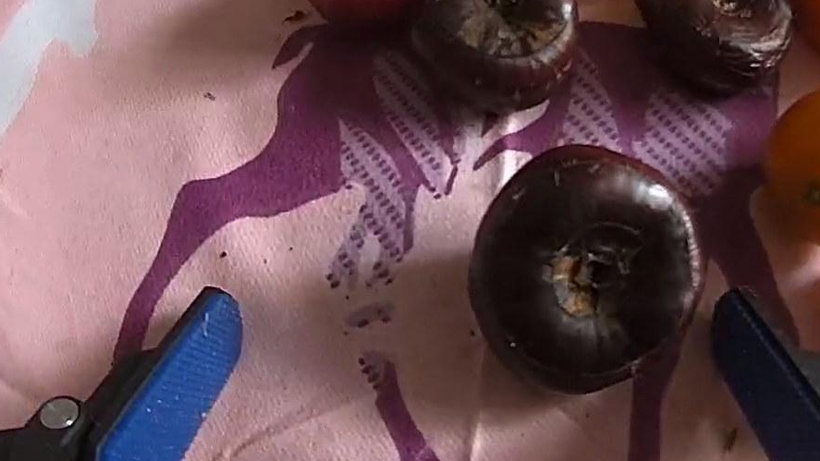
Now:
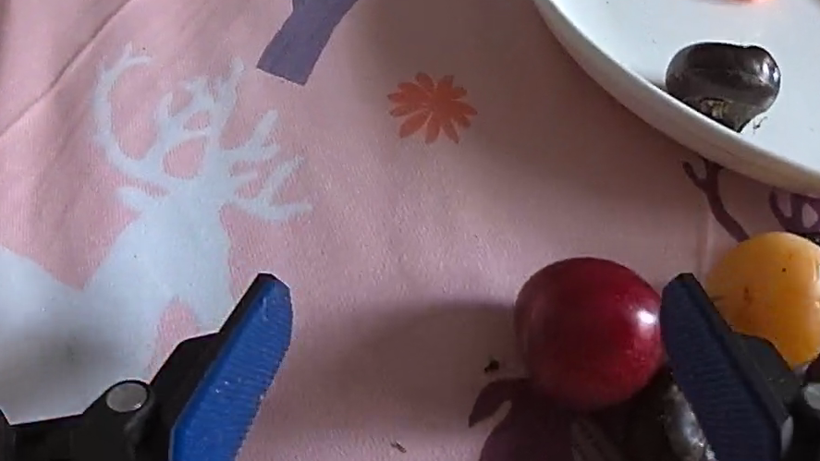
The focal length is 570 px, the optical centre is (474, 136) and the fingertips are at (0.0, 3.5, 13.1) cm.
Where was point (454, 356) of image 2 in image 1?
[264, 17]
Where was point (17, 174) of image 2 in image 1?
out of view
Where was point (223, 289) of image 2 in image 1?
[89, 23]
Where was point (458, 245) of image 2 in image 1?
out of view
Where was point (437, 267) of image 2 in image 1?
out of view
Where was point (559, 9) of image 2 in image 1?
out of view
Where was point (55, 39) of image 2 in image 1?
out of view
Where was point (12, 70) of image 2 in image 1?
out of view
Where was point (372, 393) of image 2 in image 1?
[192, 59]
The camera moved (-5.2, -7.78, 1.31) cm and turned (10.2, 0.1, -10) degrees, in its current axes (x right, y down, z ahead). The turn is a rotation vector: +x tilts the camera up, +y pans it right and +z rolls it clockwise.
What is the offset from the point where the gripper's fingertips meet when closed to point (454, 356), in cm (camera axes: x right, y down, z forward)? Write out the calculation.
In image 1: (264, 17)
Lens distortion: too large to triangulate
Estimated depth ≈ 14.8 cm
Right of the camera ≈ -0.5 cm
Down from the camera ≈ 6.1 cm
From the fingertips = (right, down, depth) - fingertips = (-0.5, 6.1, 14.8) - (0.0, 3.5, 13.1) = (-0.5, 2.6, 1.7) cm
Is that point where the fingertips would close? no
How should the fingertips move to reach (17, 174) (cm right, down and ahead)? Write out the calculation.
In image 1: out of view, so can't triangulate
Estimated depth ≈ 15.4 cm
Right of the camera ≈ -16.3 cm
Down from the camera ≈ 1.3 cm
From the fingertips = (right, down, depth) - fingertips = (-16.3, 1.3, 15.4) - (0.0, 3.5, 13.1) = (-16.3, -2.2, 2.3) cm
Is that point where the fingertips would close? no
